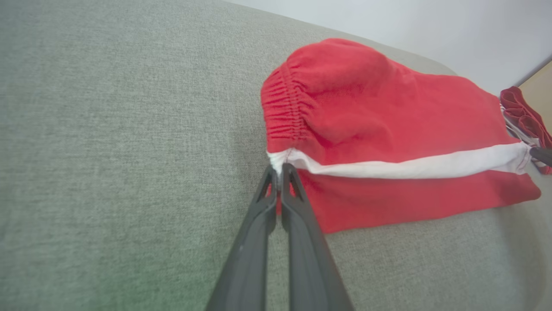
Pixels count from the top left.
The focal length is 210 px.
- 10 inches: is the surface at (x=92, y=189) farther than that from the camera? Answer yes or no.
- No.
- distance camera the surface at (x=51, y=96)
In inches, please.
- 4.7 inches.
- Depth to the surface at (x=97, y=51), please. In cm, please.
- 15.0 centimetres.
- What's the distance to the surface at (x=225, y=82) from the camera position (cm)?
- 17.3 centimetres.
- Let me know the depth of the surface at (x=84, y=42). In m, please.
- 0.151 metres.
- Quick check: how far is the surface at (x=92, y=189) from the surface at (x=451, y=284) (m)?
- 0.249 metres.
